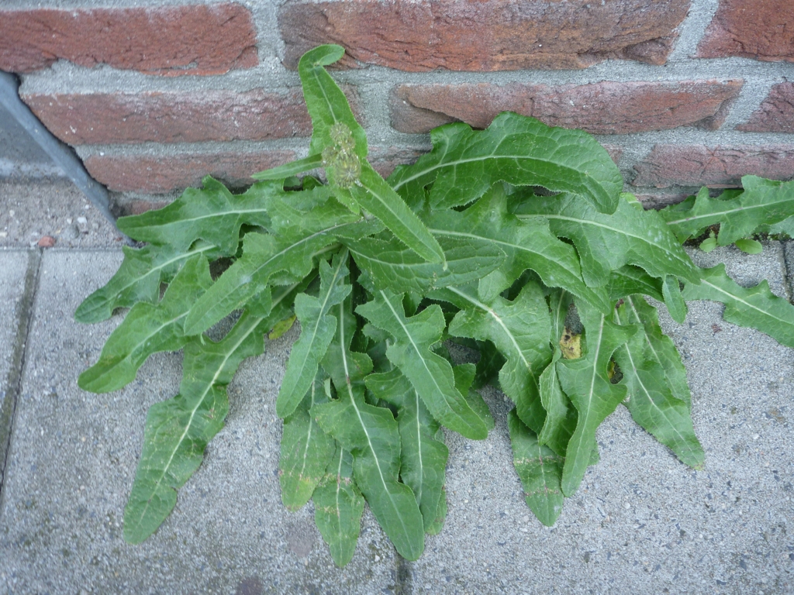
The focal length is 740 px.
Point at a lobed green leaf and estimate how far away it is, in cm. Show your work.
Location: (188, 424)
Edges: (126, 538), (248, 311)
Span in pixels = √((248 − 126)² + (538 − 311)²) = 258 px
Real span ≈ 15.9 cm
Distance = focal length × real span / span in pixels = 740 × 15.9 / 258 = 45.6 cm
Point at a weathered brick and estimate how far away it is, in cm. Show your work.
Location: (569, 104)
Edges: (391, 106), (731, 101)
Span in pixels = √((731 − 391)² + (106 − 101)²) = 340 px
Real span ≈ 19.3 cm
Distance = focal length × real span / span in pixels = 740 × 19.3 / 340 = 42.0 cm
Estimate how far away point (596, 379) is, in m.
0.433
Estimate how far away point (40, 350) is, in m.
0.492
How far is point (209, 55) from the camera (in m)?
0.401
